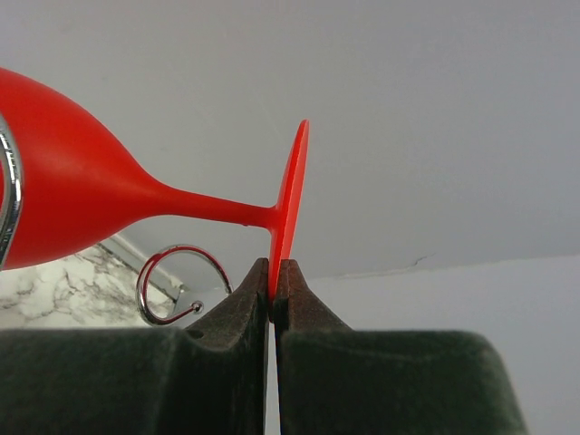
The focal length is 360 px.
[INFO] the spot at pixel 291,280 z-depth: 113 mm
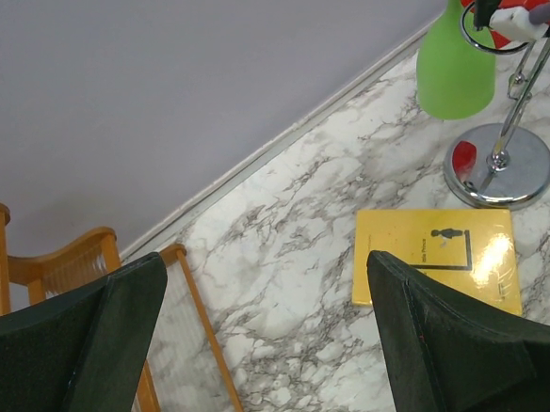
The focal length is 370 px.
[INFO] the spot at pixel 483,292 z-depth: 476 mm
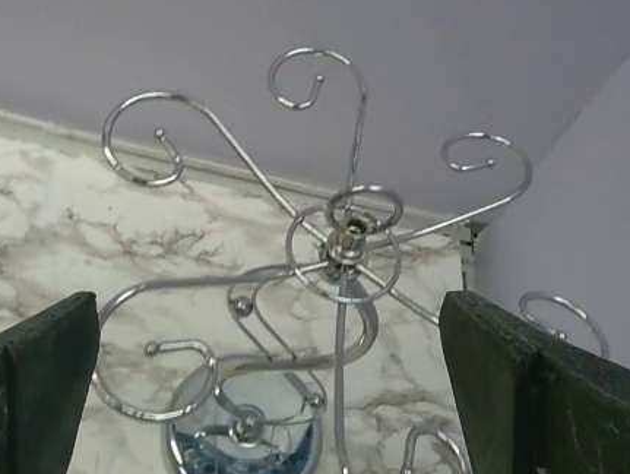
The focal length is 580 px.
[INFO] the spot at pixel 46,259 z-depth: 576 mm
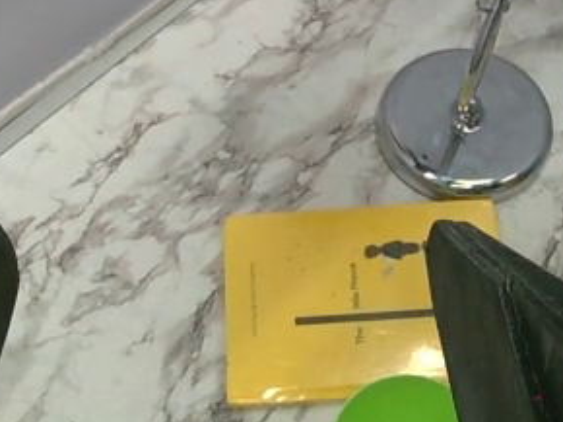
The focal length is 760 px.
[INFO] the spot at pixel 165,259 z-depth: 622 mm
